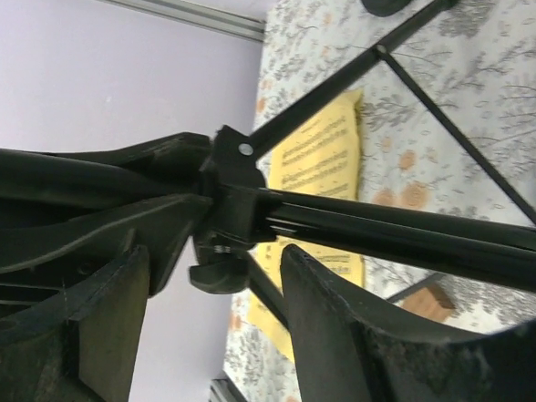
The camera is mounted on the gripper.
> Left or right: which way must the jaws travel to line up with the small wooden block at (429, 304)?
right
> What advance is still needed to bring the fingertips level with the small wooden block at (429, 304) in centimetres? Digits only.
6.3
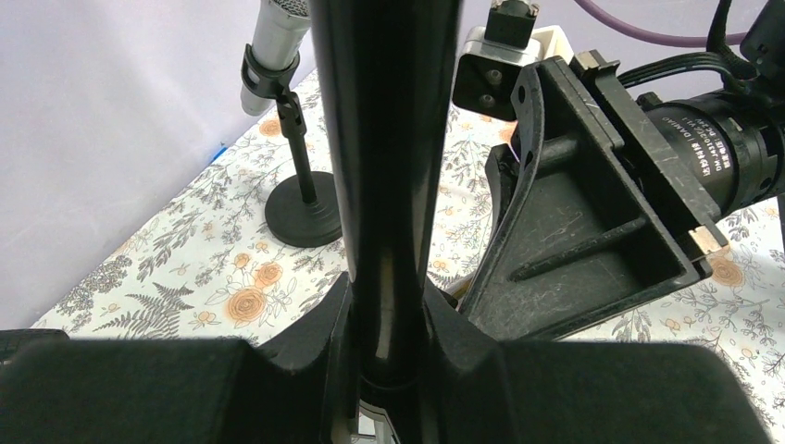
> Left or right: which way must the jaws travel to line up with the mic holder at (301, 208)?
left
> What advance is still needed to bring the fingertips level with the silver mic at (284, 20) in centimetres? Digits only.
18.5
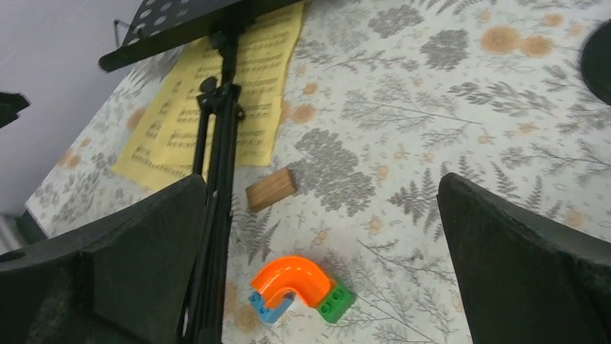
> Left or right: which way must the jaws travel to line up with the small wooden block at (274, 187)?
left
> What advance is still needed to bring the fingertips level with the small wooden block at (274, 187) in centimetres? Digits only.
17.3
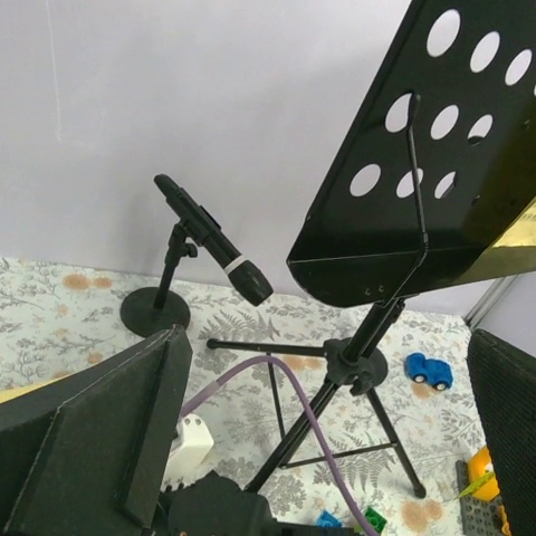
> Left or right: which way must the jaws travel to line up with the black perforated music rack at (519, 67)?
right
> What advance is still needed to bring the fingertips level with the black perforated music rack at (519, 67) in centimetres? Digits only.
20.4
